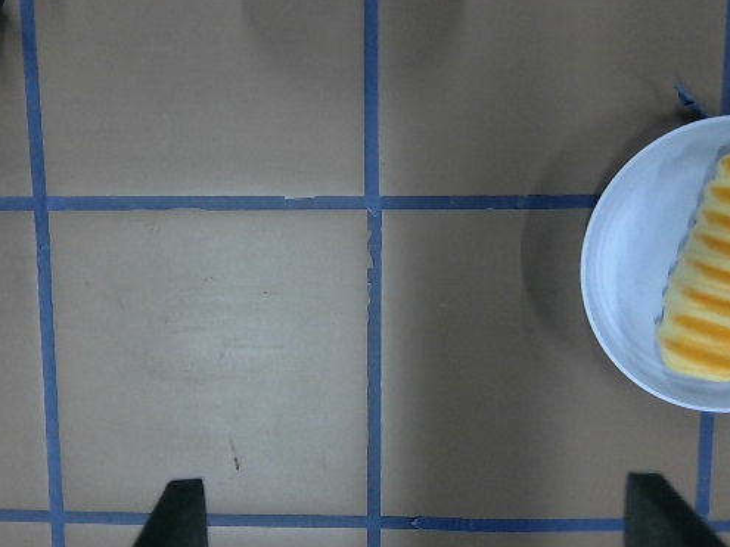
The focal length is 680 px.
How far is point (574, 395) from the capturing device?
50.3 cm

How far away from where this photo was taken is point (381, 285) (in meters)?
0.494

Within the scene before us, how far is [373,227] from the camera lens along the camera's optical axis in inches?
19.18

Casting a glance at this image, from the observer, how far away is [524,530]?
521 mm

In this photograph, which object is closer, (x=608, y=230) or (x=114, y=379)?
(x=608, y=230)

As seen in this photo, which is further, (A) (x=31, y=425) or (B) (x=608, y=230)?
(A) (x=31, y=425)

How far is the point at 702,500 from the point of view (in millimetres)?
514

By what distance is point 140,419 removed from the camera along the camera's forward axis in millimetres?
515

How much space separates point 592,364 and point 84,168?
1.284 feet

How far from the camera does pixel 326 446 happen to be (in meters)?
0.514

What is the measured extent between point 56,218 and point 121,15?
0.499ft

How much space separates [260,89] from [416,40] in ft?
0.372

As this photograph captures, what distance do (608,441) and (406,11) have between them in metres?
0.341

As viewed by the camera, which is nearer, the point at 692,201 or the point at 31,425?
the point at 692,201

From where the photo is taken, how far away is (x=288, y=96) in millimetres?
473

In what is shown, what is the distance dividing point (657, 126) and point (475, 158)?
12.6cm

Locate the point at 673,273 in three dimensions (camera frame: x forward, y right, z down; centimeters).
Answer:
(47.8, 21.4, 0.0)

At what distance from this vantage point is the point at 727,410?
0.474 m

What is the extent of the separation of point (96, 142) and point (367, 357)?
0.815 feet

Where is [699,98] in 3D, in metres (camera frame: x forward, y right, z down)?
(0.467, 0.230, -0.121)

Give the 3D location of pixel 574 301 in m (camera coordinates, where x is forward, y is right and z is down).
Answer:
(0.493, 0.150, 0.020)
